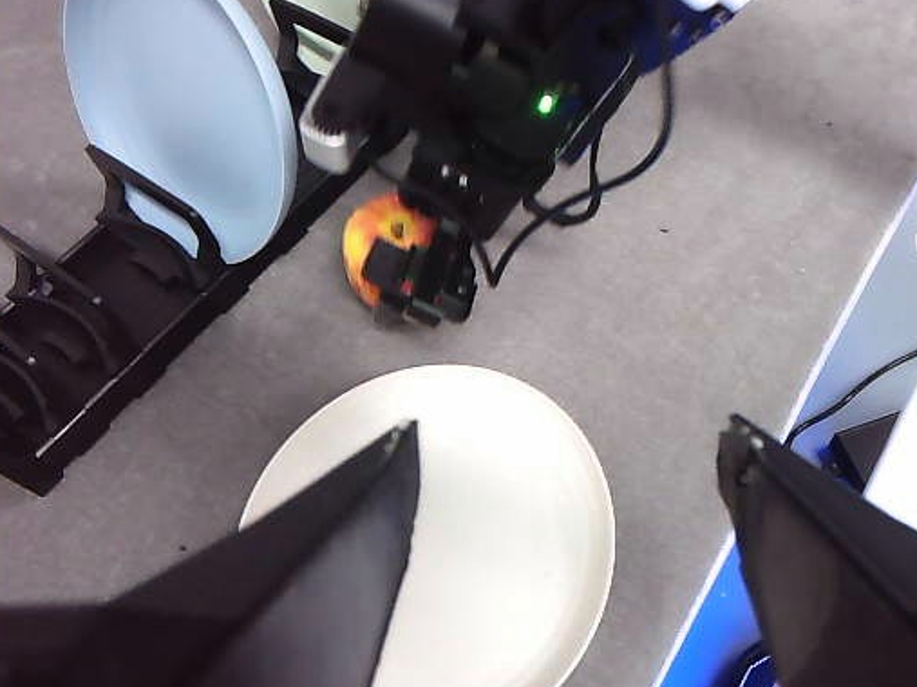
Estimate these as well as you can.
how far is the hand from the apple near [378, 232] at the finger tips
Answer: About 39 centimetres straight-line.
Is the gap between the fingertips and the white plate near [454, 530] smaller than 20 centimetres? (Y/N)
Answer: N.
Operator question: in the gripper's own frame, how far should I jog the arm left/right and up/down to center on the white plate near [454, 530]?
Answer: You'd move 7 centimetres left and 22 centimetres down.
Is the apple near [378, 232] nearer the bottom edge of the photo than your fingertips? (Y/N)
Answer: N.
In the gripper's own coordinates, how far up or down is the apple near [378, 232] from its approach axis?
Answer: It's 7 centimetres down in the gripper's frame.
